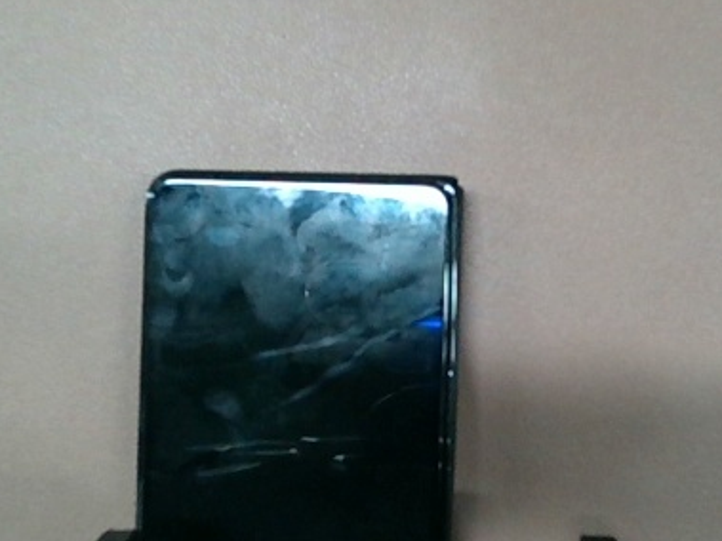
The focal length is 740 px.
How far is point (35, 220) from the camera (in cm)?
17.9
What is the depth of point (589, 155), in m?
0.174
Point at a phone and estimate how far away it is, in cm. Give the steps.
Position in the image: (294, 482)
Edge pixels: (139, 453), (451, 462)
Apparent size = √((451 - 139)² + (462 - 453)²) = 312 px
Actual size ≈ 7.2 cm
Distance = focal length · actual size / apparent size = 740 · 7.2 / 312 = 17.1 cm
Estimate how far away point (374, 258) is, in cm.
16.4
